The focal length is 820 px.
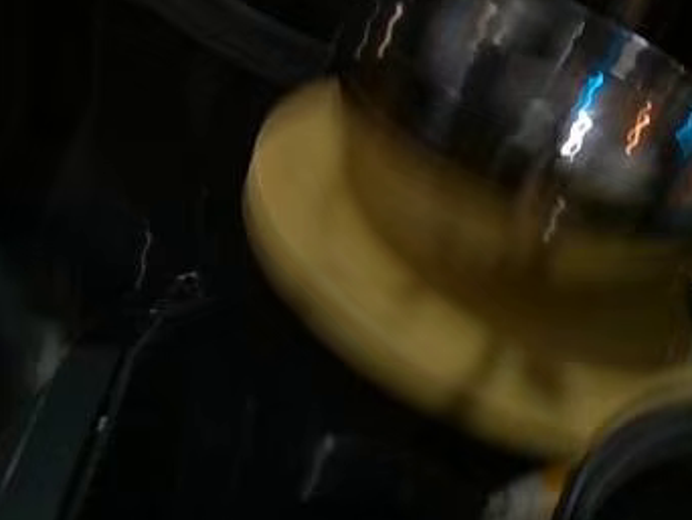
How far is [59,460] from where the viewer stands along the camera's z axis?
2.85 inches

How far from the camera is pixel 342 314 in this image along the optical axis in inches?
9.93

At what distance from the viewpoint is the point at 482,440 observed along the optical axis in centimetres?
23.3

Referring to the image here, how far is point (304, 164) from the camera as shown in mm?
294

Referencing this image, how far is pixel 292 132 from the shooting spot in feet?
1.00

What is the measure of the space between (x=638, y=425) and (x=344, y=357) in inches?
3.32

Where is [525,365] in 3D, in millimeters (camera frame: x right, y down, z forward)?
(55, 32, 256)

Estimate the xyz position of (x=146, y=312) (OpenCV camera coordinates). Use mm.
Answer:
(-21, 5, 89)

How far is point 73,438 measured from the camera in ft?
0.24

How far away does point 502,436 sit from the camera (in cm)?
23.4

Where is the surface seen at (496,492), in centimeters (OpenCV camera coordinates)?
(4.0, 6.1, 22.1)

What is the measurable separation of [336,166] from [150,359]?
21.9 cm

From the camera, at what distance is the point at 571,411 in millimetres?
243

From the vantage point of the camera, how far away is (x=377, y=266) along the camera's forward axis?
27.0cm

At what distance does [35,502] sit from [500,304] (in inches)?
8.65

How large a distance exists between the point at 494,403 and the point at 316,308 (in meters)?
0.06
